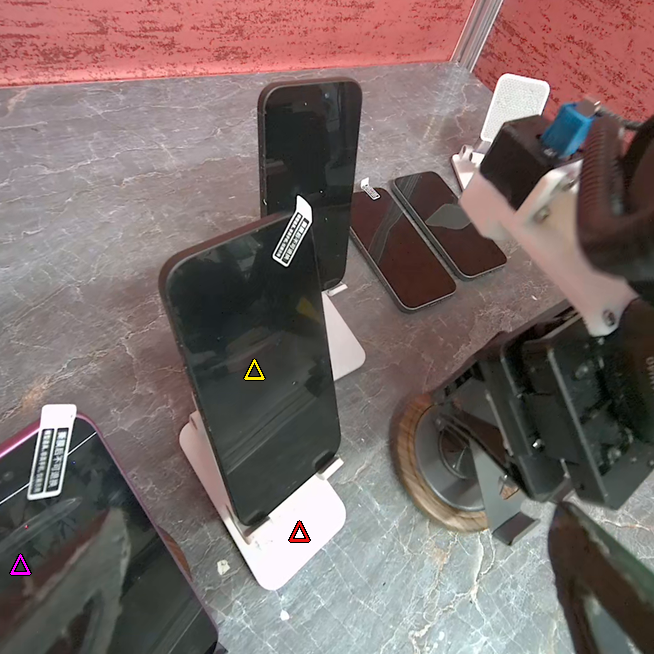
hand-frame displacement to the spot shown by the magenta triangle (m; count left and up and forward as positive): (+0.11, -0.06, +0.03)
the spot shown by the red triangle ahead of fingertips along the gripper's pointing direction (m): 0.11
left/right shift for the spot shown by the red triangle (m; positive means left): +0.02
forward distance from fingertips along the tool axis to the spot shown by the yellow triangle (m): 0.10
